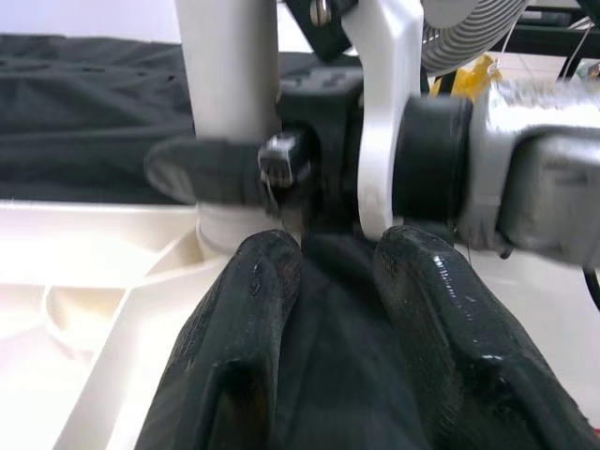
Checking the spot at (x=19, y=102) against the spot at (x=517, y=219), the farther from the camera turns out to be the spot at (x=19, y=102).
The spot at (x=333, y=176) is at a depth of 12.6 cm.
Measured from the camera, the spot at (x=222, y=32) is 12.8 cm away.
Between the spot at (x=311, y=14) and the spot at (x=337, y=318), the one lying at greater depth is the spot at (x=337, y=318).
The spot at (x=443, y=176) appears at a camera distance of 11.5 cm.
